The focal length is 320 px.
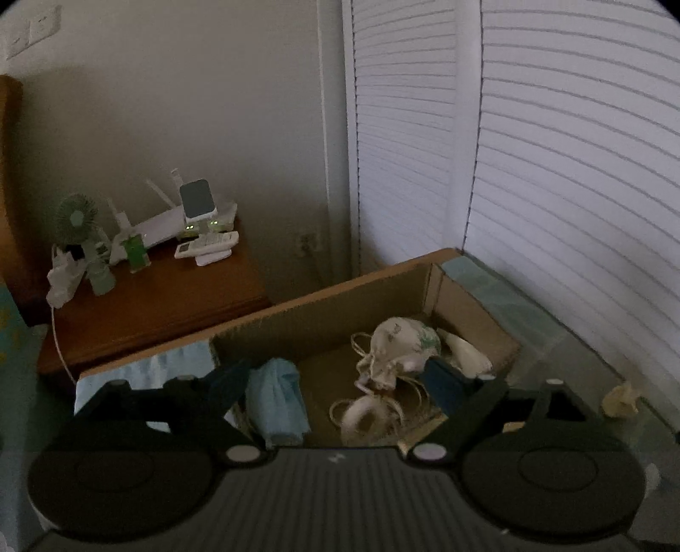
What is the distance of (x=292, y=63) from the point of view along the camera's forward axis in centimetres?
65.1

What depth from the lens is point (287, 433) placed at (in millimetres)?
204

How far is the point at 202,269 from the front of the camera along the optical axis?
1.831 ft

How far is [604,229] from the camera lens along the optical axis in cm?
24.7

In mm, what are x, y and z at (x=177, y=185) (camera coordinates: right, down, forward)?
(-361, -223, 623)

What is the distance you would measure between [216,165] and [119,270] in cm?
34.9

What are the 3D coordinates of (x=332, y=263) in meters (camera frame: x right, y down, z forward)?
(-0.018, -0.068, 1.032)

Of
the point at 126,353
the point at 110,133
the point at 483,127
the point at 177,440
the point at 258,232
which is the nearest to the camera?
the point at 177,440

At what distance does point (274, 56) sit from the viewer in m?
0.625

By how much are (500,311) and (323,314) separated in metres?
0.216

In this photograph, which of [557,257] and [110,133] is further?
[110,133]

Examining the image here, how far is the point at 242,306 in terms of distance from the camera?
18.95 inches

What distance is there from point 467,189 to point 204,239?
50.0 cm

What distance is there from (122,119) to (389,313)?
28.87 inches

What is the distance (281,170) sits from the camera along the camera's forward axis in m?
0.802

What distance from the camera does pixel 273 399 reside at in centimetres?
22.4

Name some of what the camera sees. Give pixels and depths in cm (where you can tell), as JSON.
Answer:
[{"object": "wooden nightstand", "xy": [162, 302], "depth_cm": 48.5}, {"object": "open cardboard box", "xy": [323, 297]}, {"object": "small green fan", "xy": [79, 221], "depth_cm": 44.4}, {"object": "light blue cloth", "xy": [279, 395], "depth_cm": 23.1}]

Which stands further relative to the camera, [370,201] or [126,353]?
[370,201]
